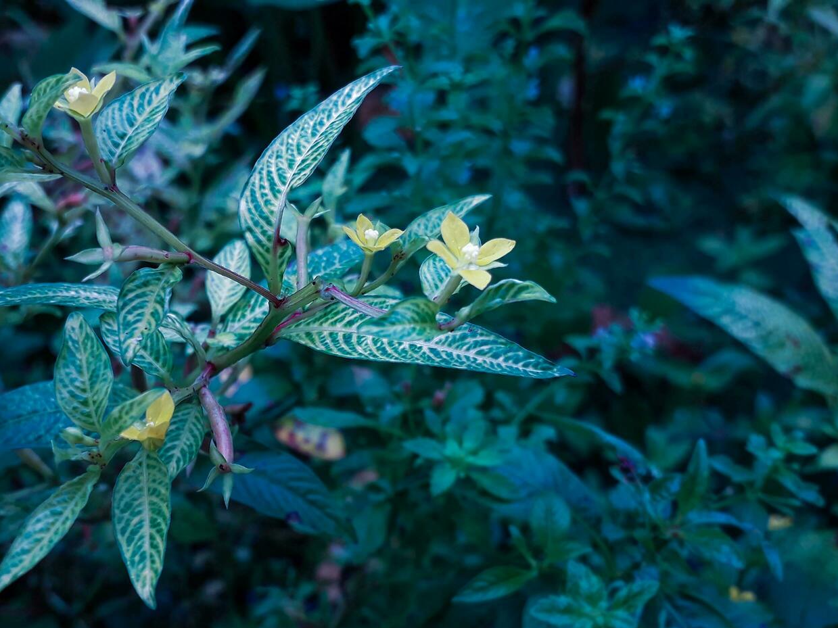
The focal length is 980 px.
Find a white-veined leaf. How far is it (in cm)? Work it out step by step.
Location: (295, 166)
Edges: (245, 241), (385, 67)
Span in the image = √((385 − 245)² + (241 − 67)²) = 223 px
Physical span ≈ 4.9 cm
Distance from the camera = focal length × physical span ÷ span in the image = 980 × 4.9 ÷ 223 = 21.5 cm
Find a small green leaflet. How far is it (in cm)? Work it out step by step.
Location: (425, 353)
Edges: (288, 327), (571, 372)
Span in the image = √((571 − 288)² + (372 − 327)²) = 287 px
Physical span ≈ 5.9 cm
Distance from the camera = focal length × physical span ÷ span in the image = 980 × 5.9 ÷ 287 = 20.1 cm
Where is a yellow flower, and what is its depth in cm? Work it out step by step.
Location: (468, 251)
Edges: (442, 236), (501, 266)
Span in the image = √((501 − 442)² + (266 − 236)²) = 66 px
Physical span ≈ 1.4 cm
Distance from the camera = focal length × physical span ÷ span in the image = 980 × 1.4 ÷ 66 = 20.8 cm
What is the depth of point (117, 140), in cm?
21.5
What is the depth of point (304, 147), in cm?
21.7
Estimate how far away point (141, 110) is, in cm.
21.6
